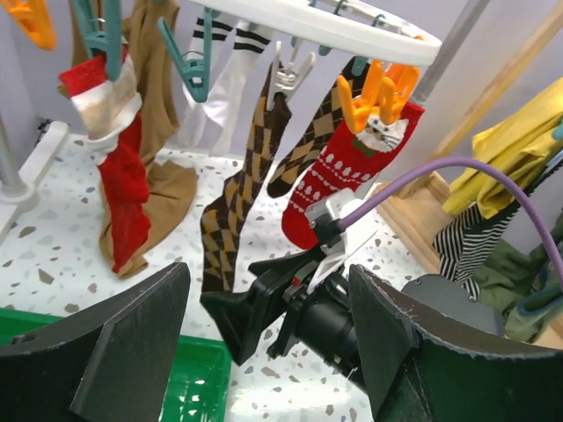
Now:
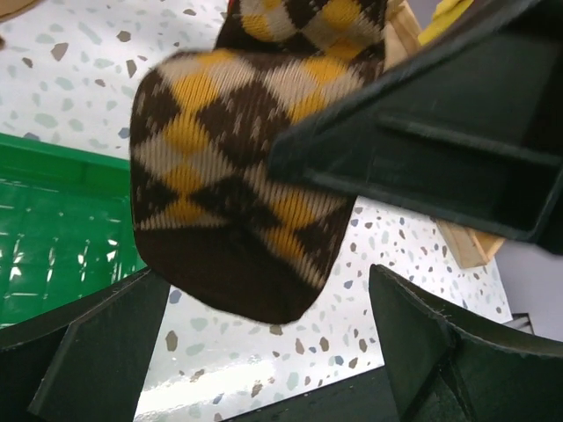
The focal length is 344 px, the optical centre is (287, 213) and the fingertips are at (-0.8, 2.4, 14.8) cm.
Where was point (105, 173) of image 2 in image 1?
[200, 349]
